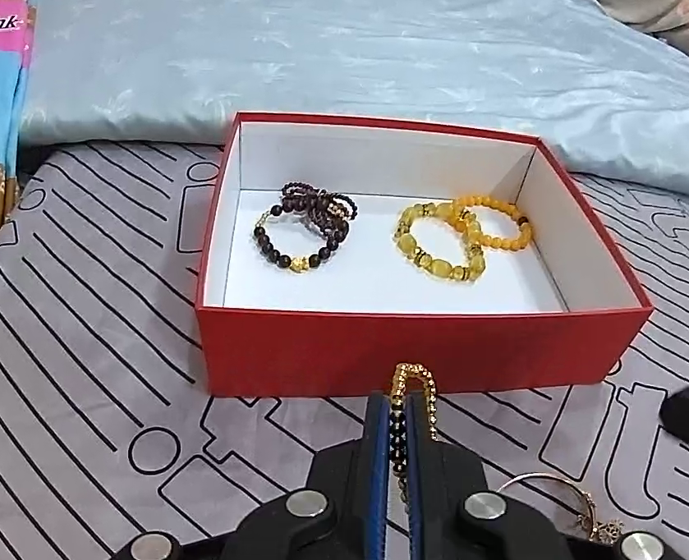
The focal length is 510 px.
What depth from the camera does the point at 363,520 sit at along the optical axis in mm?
74

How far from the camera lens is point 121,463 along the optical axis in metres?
0.212

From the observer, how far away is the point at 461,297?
316 mm

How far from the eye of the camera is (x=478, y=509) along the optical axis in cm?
7.0

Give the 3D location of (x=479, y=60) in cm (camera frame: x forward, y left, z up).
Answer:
(55.2, -15.8, 26.5)

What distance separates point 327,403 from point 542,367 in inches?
4.56

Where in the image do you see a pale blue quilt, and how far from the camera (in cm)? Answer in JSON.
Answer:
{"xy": [397, 36], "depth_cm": 57.1}

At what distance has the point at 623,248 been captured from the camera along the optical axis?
0.374 metres

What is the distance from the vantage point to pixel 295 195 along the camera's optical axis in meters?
0.358

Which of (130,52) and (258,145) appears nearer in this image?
(258,145)

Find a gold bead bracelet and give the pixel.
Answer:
(414,382)

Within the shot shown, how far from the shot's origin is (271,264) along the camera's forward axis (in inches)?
12.51

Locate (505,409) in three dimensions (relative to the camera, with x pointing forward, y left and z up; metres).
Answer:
(0.259, -0.086, -0.071)

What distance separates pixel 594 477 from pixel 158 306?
0.263 m

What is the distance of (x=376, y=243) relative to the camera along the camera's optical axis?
1.128ft

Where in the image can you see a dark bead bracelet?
(305, 234)

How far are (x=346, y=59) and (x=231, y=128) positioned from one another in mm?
232

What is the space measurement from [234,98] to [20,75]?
22.9cm

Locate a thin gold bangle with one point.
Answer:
(548, 482)

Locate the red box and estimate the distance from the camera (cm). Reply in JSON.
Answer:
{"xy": [420, 340], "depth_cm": 22.3}

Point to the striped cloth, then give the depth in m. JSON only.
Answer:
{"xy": [67, 479], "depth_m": 0.200}

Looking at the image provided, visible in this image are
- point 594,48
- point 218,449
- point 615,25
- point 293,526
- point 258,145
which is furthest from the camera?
point 615,25

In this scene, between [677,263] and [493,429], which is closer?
[493,429]
